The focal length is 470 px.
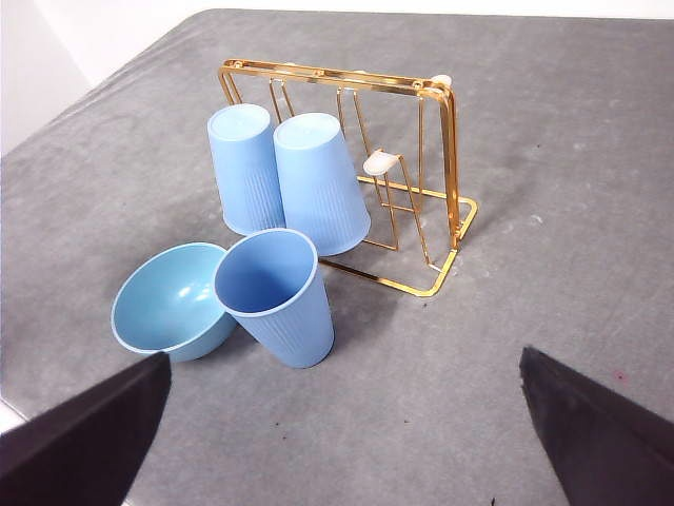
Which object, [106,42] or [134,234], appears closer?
[134,234]

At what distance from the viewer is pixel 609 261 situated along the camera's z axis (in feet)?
1.362

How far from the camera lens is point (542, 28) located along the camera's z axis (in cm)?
67.8

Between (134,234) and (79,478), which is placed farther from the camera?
(134,234)

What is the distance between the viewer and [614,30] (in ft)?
2.090

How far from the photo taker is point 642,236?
42.4 cm

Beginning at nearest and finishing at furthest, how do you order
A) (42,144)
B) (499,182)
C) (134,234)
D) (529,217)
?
(529,217) → (499,182) → (134,234) → (42,144)

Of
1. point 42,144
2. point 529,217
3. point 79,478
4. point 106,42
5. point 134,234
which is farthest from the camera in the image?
point 106,42

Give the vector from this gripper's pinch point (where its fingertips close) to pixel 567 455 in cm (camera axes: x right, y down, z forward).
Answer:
(4.6, 1.3, -2.2)

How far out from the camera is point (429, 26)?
75.8 centimetres

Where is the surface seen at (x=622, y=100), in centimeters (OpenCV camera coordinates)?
(31.6, -17.2, 54.4)

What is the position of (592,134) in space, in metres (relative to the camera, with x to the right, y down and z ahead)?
(0.268, -0.128, 0.519)

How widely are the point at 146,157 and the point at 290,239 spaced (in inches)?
16.83

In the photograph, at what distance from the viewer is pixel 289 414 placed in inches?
15.43

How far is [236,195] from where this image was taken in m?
0.437

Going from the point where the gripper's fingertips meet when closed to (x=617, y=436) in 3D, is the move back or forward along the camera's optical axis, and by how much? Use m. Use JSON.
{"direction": "back", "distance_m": 0.039}

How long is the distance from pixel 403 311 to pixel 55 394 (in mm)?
343

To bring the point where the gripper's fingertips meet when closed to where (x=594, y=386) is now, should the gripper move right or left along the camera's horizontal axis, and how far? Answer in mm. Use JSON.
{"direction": "right", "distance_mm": 50}

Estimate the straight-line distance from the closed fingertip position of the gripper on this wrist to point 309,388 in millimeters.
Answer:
294

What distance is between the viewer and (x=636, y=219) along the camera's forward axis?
1.431 ft

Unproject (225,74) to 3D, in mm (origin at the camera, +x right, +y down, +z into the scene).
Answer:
(-112, -166, 445)

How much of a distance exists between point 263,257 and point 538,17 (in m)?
0.585

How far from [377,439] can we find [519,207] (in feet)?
0.875

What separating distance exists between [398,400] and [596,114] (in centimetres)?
39.8

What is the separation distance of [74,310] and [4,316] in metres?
0.094

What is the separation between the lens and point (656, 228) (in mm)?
426

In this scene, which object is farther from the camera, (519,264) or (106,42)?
(106,42)
